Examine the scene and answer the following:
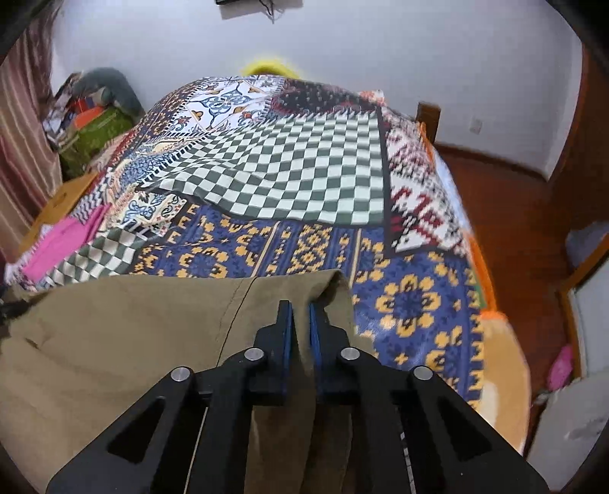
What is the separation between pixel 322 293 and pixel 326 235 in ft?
0.271

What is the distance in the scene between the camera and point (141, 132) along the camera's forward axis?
1.234ft

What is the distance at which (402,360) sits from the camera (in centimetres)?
11.2

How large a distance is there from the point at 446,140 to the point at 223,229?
151.7 cm

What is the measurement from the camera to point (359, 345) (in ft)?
0.402

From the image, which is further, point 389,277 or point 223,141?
point 223,141

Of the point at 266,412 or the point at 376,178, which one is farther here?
the point at 376,178

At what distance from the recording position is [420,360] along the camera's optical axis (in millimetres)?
107

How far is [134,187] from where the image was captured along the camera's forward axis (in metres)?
0.216

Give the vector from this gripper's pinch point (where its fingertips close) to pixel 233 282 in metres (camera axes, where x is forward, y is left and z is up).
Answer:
(0.003, 0.038, 0.019)

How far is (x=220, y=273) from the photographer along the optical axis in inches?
6.66

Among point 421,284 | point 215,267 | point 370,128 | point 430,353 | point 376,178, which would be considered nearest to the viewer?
point 430,353

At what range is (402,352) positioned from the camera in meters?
0.115

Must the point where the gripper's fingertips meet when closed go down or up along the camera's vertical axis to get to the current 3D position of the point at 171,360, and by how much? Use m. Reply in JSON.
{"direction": "down", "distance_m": 0.025}

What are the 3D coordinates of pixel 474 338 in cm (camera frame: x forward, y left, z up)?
(10.5, -10.6, -5.2)

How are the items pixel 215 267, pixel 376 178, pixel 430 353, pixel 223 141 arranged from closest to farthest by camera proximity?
pixel 430 353 < pixel 215 267 < pixel 376 178 < pixel 223 141

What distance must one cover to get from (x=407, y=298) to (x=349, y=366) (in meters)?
0.082

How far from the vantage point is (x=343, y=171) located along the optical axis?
0.229 m

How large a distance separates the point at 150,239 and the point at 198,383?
175 millimetres

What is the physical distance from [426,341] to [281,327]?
0.084 m

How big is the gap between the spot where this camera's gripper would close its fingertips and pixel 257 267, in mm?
62

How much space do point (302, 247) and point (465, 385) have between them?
154 mm

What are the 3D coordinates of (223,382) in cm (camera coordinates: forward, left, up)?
(6.4, 2.3, -4.2)

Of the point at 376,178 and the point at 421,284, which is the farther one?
the point at 376,178

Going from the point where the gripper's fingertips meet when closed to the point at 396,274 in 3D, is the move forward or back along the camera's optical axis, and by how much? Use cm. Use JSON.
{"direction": "forward", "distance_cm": 2.1}

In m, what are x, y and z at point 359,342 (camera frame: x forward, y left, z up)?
(0.125, -0.035, -0.052)

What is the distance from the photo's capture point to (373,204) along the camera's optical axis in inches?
7.82
